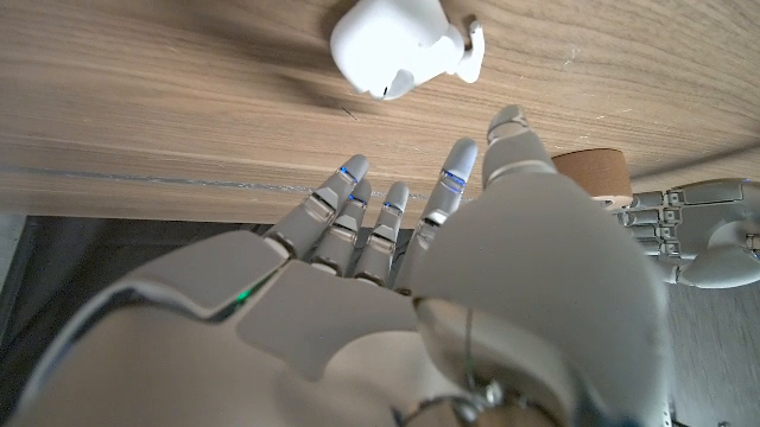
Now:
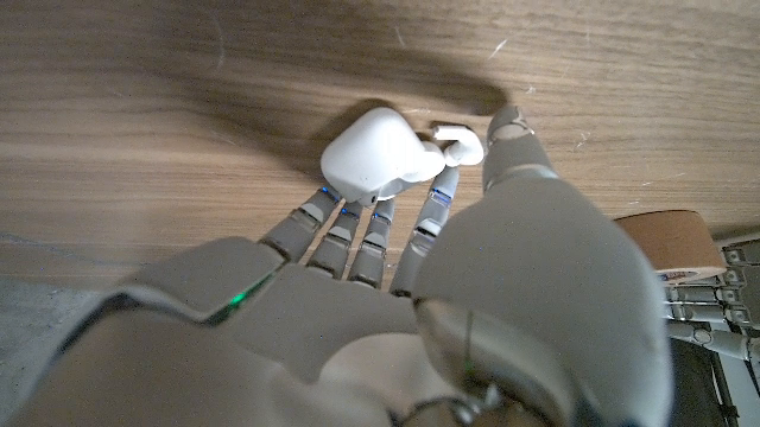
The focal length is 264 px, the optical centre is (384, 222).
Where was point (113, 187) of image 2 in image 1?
[139, 78]
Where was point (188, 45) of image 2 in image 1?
out of view
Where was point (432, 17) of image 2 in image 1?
out of view
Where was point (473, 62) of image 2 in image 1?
out of view
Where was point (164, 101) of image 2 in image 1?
out of view
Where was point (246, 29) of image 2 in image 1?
out of view
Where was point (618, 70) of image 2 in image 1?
out of view
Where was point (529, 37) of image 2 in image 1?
out of view
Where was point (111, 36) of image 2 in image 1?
out of view
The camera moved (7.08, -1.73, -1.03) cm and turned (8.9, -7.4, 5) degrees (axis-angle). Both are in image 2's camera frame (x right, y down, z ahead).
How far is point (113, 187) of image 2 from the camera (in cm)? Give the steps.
Match in image 1: (139, 78)
Lens distortion: small, but non-square pixels can throw off triangulation
Depth by eye ≈ 19.5 cm
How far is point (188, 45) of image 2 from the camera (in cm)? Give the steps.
Match in image 1: out of view, so can't triangulate
Depth by eye ≈ 10.3 cm
